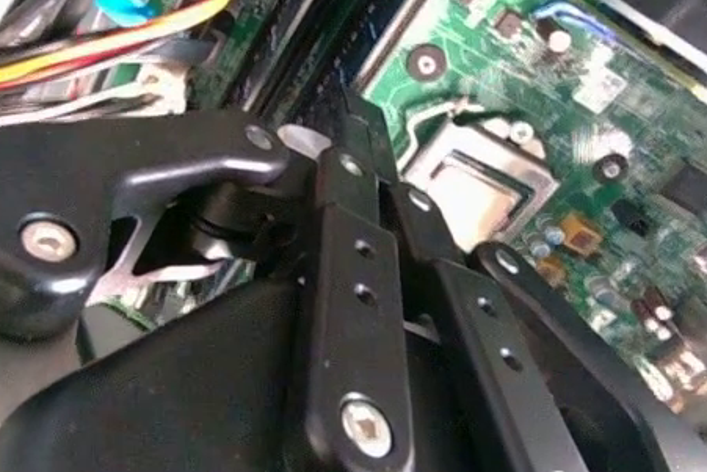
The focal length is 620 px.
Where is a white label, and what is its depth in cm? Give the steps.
Location: (601, 90)
Edges: (588, 107), (612, 71)
Size in pixels = √((612 − 588)² + (107 − 71)²) = 43 px
Real size ≈ 1.3 cm
Depth = focal length × real size / size in pixels = 620 × 1.3 / 43 = 18.7 cm
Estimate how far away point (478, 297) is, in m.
0.097
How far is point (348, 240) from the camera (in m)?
0.095
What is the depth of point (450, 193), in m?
0.204
